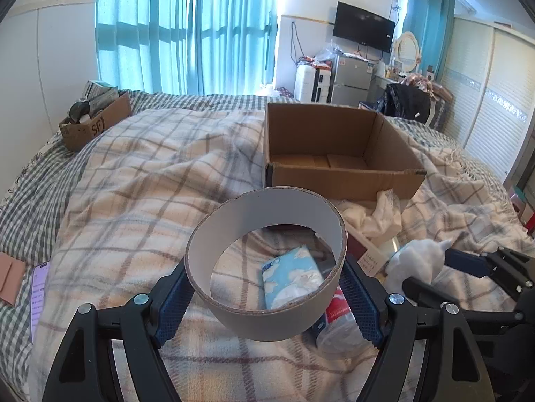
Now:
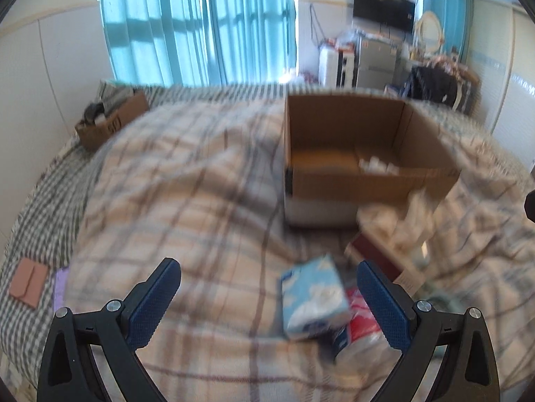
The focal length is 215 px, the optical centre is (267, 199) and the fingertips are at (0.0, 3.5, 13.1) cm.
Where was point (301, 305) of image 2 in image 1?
[283, 289]
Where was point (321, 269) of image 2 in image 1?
[298, 257]
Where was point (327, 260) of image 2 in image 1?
[303, 250]
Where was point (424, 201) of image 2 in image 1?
[392, 198]
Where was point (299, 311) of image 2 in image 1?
[281, 294]
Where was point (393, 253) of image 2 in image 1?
[361, 239]
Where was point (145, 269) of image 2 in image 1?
[134, 256]
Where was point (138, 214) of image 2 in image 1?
[124, 207]
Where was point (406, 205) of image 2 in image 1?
[375, 203]
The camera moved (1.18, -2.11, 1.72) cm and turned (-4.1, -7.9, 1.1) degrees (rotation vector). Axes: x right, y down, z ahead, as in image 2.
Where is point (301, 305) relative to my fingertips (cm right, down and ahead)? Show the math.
Same point in image 1: (283, 289)
Lens distortion: too large to triangulate
Depth ≈ 15.7 cm
Right of the camera ≈ 2.8 cm
Down from the camera ≈ 8.5 cm
From the fingertips = (right, down, depth) - fingertips = (2.8, 8.5, 15.7) - (0.0, 3.5, 13.1) = (2.8, 5.0, 2.6) cm
Is that point where the fingertips would close? no
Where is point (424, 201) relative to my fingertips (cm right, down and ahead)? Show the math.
Same point in image 1: (392, 198)
Lens distortion: significant, but it mostly cancels in the depth
Corrected for the turn = (392, 198) rotated by (4.1, 7.9, -1.1) degrees = (436, 179)
Parallax in y = 179 - 201 = -22 px
Pixels from centre = 179 - 199 = -20 px
Depth = (focal length * move down - pixels from centre * move ahead) / parallax = (215 * (-2.11) - (-20) * 1.72) / (-22) = (-453.65 - (-34.4)) / (-22) = -419.25 / (-22) = 19.1 cm
Right of the camera ≈ 17.4 cm
Down from the camera ≈ 0.2 cm
From the fingertips = (right, down, depth) - fingertips = (17.4, 0.2, 19.1) - (0.0, 3.5, 13.1) = (17.4, -3.3, 6.0) cm
Is that point where the fingertips would close? no
